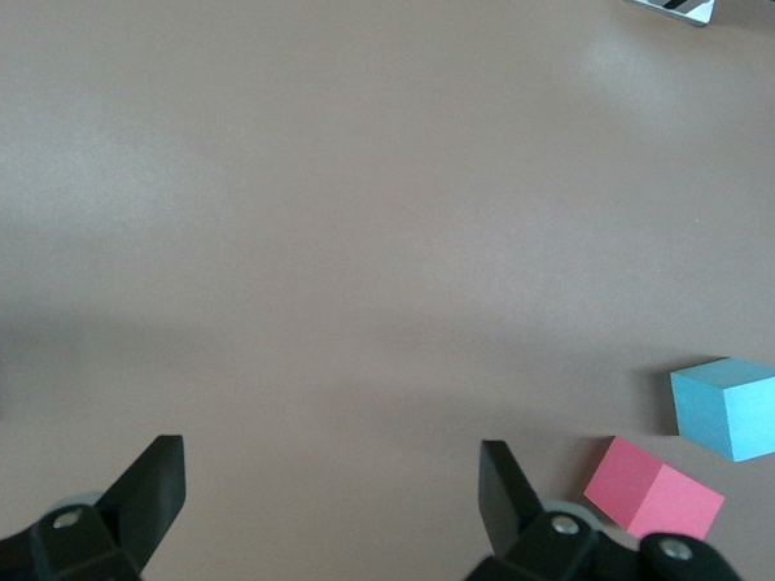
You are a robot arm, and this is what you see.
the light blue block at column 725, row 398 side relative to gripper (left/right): right
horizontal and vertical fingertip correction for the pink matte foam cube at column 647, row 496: right by 223 mm and down by 122 mm
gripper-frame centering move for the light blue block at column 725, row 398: right by 286 mm and down by 51 mm
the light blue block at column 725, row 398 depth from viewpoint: 381 mm
